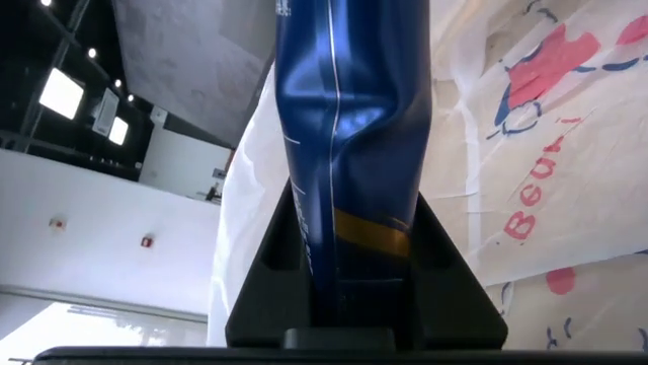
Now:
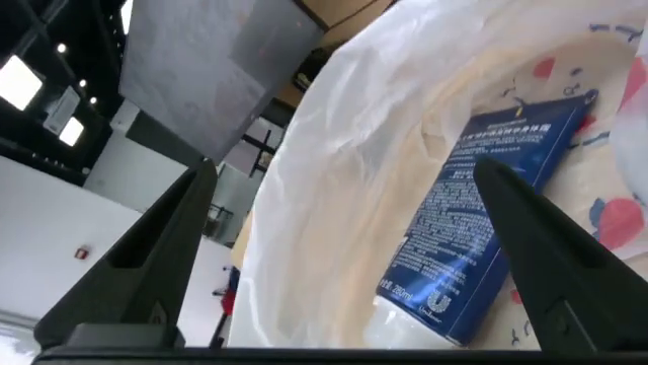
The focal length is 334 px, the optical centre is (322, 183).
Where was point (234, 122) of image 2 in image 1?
[242, 102]
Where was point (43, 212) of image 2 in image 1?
[107, 209]
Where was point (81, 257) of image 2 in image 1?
[146, 245]
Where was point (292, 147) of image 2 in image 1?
[259, 134]
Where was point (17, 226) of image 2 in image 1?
[90, 224]
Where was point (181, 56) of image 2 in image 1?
[174, 42]
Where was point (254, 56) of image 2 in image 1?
[244, 27]
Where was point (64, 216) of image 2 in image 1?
[125, 210]
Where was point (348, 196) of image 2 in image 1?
hidden
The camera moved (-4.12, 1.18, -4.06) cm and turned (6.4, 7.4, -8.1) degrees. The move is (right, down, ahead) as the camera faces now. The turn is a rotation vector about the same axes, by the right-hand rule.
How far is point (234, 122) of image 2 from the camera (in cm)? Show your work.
In image 1: (242, 102)
Lens distortion: small
With the camera's turn undone = (242, 102) rotated by (-6.4, -7.4, 8.1) degrees = (207, 125)
Disparity in x = 207 - 234 = -27 px
Pixels from centre = 207 - 322 = -115 px
Depth = (focal length · move right - pixels from centre · move ahead) / disparity = (334 · (-4.12) - (-115) · (-4.06)) / (-27) = (-1376.08 - 466.9) / (-27) = -1842.98 / (-27) = 68.3 cm
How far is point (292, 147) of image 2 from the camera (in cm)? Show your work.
In image 1: (259, 134)
Lens distortion: small
With the camera's turn undone = (259, 134) rotated by (-6.4, -7.4, 8.1) degrees = (219, 159)
Disparity in x = 219 - 292 = -73 px
Pixels from centre = 219 - 322 = -103 px
Depth = (focal length · move right - pixels from centre · move ahead) / disparity = (334 · (-4.12) - (-103) · (-4.06)) / (-73) = (-1376.08 - 418.18) / (-73) = -1794.26 / (-73) = 24.6 cm
